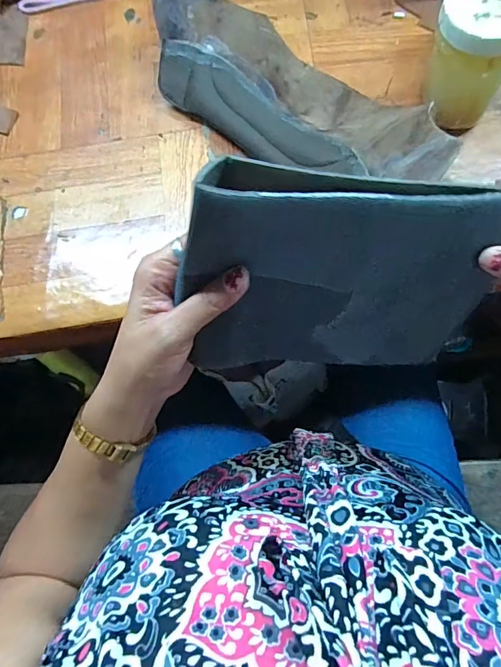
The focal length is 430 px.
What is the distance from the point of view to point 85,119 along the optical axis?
477 millimetres

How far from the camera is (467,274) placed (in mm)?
251

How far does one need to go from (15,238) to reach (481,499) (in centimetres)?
67.4

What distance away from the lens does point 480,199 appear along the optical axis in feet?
0.721

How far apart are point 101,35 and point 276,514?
1.843 feet

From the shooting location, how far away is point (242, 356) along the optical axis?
29.2cm

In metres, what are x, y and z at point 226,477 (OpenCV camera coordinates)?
(-0.021, 0.125, 0.392)

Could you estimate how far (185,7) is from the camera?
1.426 feet

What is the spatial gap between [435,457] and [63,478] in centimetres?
43.8

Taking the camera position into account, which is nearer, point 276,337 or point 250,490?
point 276,337

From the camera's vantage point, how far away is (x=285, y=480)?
347 millimetres

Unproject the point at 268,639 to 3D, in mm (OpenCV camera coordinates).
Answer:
(9, 138, 207)

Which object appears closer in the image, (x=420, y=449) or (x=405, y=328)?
(x=405, y=328)

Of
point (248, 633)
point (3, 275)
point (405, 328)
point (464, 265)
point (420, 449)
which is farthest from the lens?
point (420, 449)

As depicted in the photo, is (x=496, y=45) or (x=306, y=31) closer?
(x=496, y=45)

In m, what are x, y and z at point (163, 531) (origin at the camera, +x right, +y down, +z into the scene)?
(-0.052, 0.118, 0.273)

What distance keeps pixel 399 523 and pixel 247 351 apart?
140 millimetres

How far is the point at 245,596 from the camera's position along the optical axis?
22.6 centimetres

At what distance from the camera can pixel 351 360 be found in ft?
1.008

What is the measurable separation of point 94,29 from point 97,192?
0.232 m

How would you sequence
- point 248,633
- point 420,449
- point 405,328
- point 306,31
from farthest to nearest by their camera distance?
point 420,449 > point 306,31 > point 405,328 > point 248,633

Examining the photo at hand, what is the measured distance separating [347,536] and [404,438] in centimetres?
33.8

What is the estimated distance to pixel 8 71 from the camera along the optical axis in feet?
1.658
